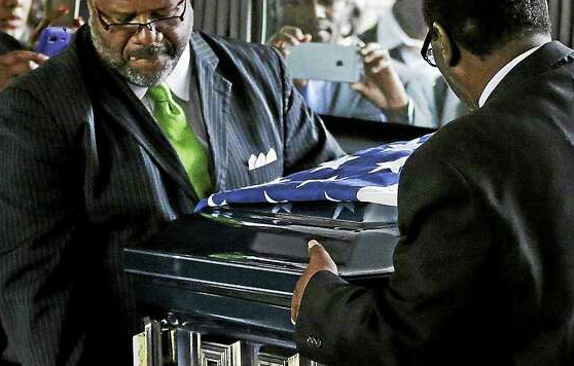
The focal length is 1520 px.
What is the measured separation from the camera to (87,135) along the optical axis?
8.97 ft

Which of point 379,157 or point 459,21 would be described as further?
point 379,157

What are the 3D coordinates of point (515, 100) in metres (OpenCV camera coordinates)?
(0.34, -0.12, 2.26)

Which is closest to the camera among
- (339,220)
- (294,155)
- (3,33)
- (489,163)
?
(489,163)

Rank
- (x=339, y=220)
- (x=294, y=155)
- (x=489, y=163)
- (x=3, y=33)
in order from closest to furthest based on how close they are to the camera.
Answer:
(x=489, y=163) → (x=339, y=220) → (x=294, y=155) → (x=3, y=33)

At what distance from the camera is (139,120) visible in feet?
9.16

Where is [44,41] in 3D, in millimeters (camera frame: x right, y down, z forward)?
(-588, -343, 3669)

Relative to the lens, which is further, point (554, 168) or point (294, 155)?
point (294, 155)

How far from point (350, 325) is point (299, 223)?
41 centimetres

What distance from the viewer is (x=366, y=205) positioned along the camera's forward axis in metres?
2.70

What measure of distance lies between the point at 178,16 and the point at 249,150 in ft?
1.21

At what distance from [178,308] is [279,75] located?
709 mm

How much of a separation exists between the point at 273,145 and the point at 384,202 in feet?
1.55

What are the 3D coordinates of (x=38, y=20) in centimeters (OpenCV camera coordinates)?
(-99, -65, 600)

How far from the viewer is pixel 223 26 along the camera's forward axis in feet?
12.1

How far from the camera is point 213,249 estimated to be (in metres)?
2.57

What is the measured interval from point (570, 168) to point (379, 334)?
0.37 metres

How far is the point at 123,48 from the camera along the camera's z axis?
274cm

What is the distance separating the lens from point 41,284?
8.88 ft

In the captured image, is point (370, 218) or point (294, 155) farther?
point (294, 155)

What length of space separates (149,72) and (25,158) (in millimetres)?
275

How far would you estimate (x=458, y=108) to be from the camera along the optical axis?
3.61 m

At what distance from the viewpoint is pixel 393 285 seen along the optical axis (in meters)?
2.23
